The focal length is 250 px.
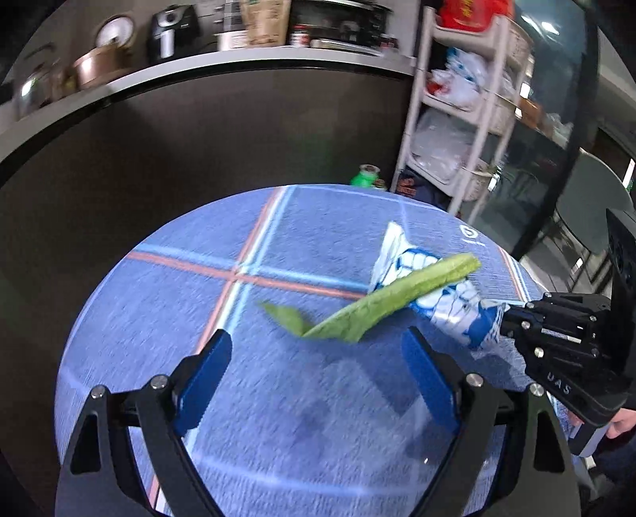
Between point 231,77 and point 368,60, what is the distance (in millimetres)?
549

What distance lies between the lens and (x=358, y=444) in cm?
13.1

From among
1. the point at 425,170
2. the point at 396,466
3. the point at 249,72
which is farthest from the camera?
the point at 425,170

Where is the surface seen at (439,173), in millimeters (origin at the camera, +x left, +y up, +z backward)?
(-457, 342, -795)

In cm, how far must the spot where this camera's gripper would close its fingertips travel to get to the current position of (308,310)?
7.3

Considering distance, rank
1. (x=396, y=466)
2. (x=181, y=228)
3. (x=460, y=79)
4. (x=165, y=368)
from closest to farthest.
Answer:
(x=396, y=466) → (x=165, y=368) → (x=181, y=228) → (x=460, y=79)

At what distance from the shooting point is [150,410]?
50mm

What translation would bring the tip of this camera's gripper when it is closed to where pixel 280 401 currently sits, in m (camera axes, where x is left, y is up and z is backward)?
(0.026, -0.060, -0.019)

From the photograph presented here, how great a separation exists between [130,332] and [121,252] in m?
0.700

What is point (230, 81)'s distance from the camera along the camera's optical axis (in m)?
0.646

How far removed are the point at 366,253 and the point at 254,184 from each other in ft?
2.863

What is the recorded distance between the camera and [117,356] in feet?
0.484

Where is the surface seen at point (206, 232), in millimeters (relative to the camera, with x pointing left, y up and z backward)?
(128, 37, -257)

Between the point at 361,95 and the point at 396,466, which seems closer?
the point at 396,466

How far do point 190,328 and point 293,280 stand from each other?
0.332ft

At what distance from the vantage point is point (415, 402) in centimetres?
15.1

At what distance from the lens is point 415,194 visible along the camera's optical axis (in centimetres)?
90.0

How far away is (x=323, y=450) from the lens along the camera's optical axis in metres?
0.127

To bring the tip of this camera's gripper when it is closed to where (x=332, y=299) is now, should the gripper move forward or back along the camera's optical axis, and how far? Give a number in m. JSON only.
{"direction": "forward", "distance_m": 0.081}

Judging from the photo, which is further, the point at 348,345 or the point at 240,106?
the point at 240,106

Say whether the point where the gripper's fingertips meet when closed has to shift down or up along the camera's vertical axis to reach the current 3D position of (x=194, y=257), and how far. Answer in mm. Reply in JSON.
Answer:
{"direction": "up", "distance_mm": 42}

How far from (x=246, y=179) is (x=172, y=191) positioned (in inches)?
12.61

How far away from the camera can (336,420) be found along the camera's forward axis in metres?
0.143

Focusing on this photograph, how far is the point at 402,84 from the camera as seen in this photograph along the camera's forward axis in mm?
860

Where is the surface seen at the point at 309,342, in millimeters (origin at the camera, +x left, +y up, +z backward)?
(7, -60, -183)

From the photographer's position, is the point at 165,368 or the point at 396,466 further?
the point at 165,368

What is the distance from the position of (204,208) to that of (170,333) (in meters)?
0.176
